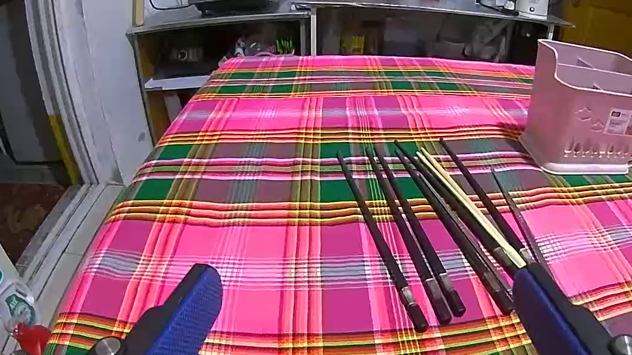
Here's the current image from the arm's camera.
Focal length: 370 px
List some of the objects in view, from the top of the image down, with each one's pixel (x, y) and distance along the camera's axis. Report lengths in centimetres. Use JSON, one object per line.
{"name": "black chopstick", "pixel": [491, 244], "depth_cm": 30.8}
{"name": "black chopstick", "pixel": [473, 255], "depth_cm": 29.9}
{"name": "black chopstick", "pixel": [397, 278], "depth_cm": 27.5}
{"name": "black chopstick", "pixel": [451, 294], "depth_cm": 26.3}
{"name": "black chopstick", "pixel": [435, 297], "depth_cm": 26.0}

